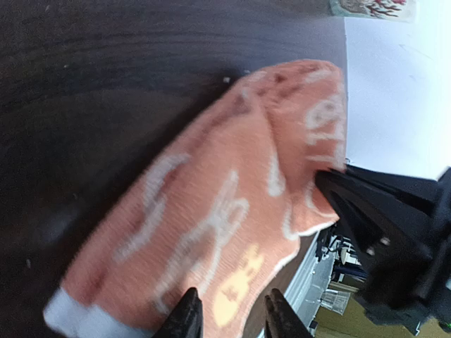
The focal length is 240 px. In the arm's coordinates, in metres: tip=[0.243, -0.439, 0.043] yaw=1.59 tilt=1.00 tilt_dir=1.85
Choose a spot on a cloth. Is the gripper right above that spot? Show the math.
Cloth: at (213, 217)
Spot straight below the gripper: (205, 285)
Gap right in the picture ≈ 0.003 m
Gap up in the picture ≈ 0.035 m
Picture right, in the arm's axes = (cos(yaw), sin(yaw)) = (cos(1.59), sin(1.59)) = (-0.019, 1.000)
Picture up, in the arm's axes = (-sin(yaw), cos(yaw)) = (-1.000, -0.019)
Move = gap right × picture right + gap up × picture up = 0.003 × (-0.019, 1.000) + 0.035 × (-1.000, -0.019) = (-0.035, 0.002) m
Target = tip + move = (0.243, -0.439) + (-0.035, 0.002) = (0.208, -0.437) m
Distance to move = √((-0.035)² + 0.002²) = 0.035 m
Lined up (within 0.02 m)? 0.035 ≥ 0.02, so no
